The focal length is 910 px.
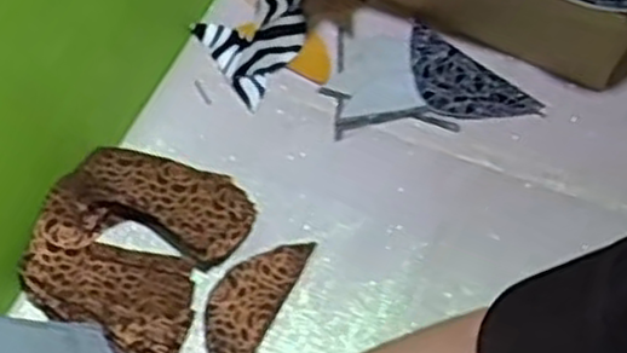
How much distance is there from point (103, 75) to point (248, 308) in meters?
0.23

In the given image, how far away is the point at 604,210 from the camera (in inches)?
27.55

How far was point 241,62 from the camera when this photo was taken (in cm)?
78.3

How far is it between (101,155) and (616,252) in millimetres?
447

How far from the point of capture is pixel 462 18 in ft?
2.50

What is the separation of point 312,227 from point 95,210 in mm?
168

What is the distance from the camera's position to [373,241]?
2.299 feet

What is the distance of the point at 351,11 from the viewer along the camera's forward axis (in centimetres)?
81.2

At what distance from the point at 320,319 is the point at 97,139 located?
236mm

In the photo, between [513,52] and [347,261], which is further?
[513,52]

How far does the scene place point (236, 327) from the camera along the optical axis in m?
0.65

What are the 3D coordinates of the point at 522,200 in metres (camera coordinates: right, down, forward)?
(0.161, 0.018, 0.712)

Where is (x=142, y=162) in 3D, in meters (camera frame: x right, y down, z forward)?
(-0.135, -0.011, 0.707)

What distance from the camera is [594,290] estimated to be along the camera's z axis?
0.36m

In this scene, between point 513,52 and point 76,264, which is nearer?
point 76,264

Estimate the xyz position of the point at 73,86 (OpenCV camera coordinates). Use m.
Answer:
(-0.188, -0.071, 0.703)

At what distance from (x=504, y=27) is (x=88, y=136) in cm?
34.6

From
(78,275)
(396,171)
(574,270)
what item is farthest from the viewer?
(396,171)

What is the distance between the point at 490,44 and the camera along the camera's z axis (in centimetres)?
77.5

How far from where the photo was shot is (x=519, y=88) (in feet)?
2.48

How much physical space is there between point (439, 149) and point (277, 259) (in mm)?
166

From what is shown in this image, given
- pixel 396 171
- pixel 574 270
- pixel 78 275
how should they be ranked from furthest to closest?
1. pixel 396 171
2. pixel 78 275
3. pixel 574 270

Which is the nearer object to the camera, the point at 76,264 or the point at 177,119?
the point at 76,264
